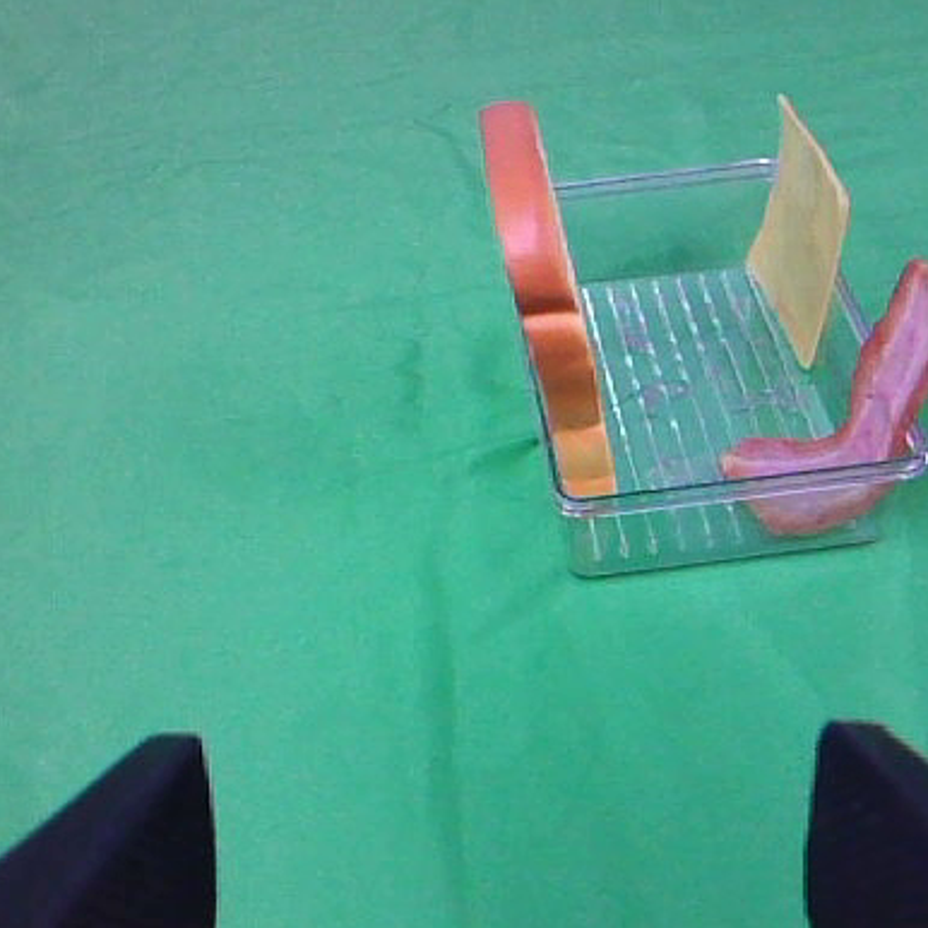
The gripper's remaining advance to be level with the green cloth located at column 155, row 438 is 0.38 metres.
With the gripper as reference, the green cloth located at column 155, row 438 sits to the left.
